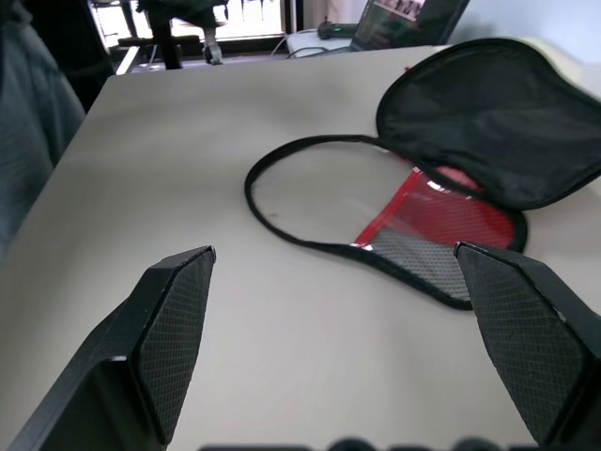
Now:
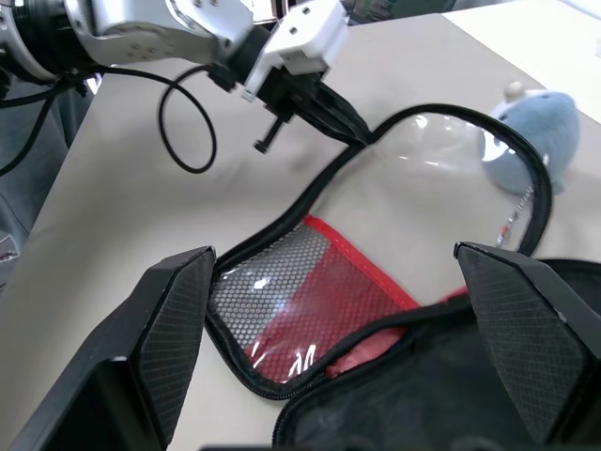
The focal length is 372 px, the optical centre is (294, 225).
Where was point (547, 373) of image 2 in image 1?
on the gripper
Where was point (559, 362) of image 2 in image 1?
on the gripper
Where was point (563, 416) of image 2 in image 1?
on the gripper
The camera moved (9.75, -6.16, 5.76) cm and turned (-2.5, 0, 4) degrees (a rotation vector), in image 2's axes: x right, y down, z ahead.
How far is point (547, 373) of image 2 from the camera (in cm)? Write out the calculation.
In image 1: it moves with the camera, so can't triangulate
Depth ≈ 6.8 cm
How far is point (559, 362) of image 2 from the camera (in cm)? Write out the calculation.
In image 1: it moves with the camera, so can't triangulate
Depth ≈ 6.5 cm
